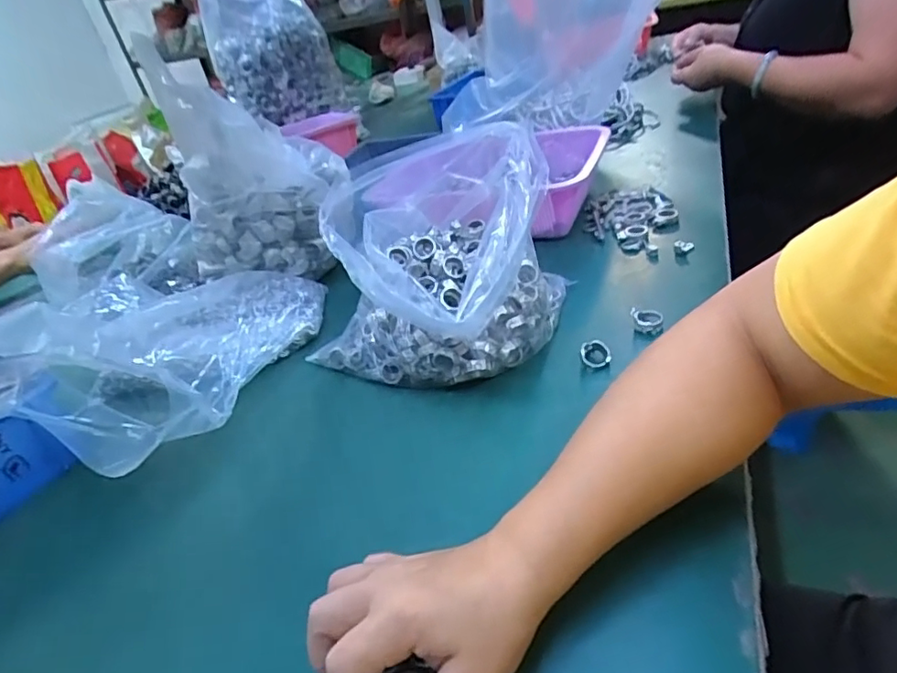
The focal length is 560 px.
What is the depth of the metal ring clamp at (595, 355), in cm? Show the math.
Endpoints: (579, 355), (611, 355)
Actual size ~ 2.7 cm
Size in the image = 611 - 579 = 32 px
Depth = focal length * actual size / size in the image = 560 * 2.7 / 32 = 47.2 cm
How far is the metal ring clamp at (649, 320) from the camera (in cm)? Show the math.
Endpoints: (632, 319), (663, 319)
Actual size ~ 2.9 cm
Size in the image = 663 - 632 = 31 px
Depth = focal length * actual size / size in the image = 560 * 2.9 / 31 = 52.4 cm
